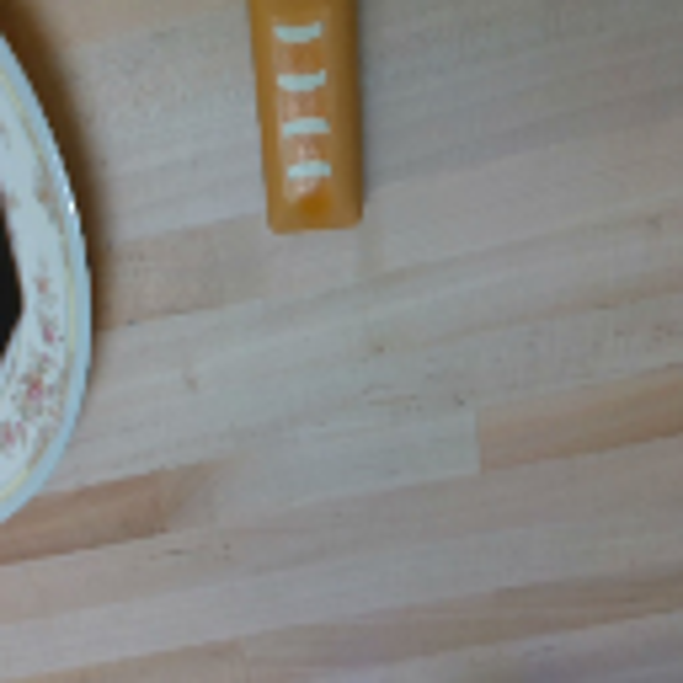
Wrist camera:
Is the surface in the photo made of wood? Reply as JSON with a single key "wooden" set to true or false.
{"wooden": true}

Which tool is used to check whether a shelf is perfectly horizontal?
A spirit level is used to check that a shelf is horizontal.

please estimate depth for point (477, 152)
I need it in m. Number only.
0.334

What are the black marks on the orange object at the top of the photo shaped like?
The marks are white, shaped like short bars.

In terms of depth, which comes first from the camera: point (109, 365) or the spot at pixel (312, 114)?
spot at pixel (312, 114)

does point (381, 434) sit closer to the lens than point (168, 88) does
no

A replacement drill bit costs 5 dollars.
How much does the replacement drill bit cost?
The replacement drill bit costs 5 dollars.

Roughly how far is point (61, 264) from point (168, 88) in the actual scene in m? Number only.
0.090

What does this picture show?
It shows a light wooden surface with part of a floral-patterned plate at the left edge and an orange object with white marks at the top.

